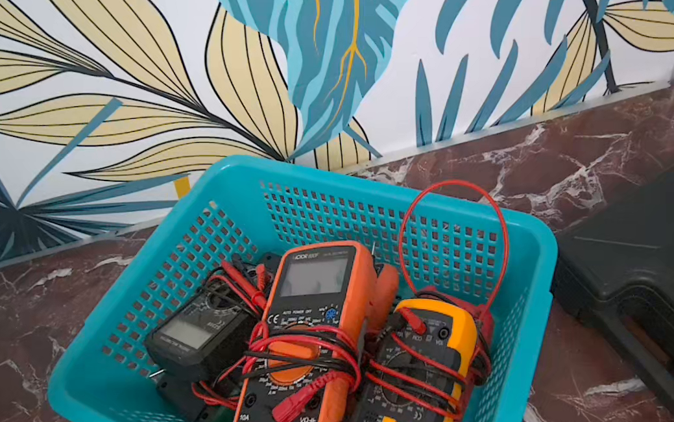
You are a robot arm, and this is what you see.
Pixel (245, 325) lies at roughly 0.39 m from the camera.
The vector from pixel (503, 404) to pixel (607, 193) has a length of 0.31 m.
Taking depth into account, pixel (25, 407) and pixel (373, 21) are 0.54 m apart.
Of pixel (503, 404) and pixel (373, 21), the more distant from the viewpoint is pixel (373, 21).
From where the picture was taken, pixel (607, 193) is about 0.45 m away.
The estimated distance from pixel (528, 210) to pixel (245, 325) is 0.32 m.
The range from the camera to pixel (528, 210) is 0.47 m.
The camera sees pixel (25, 407) at a depth of 0.50 m.
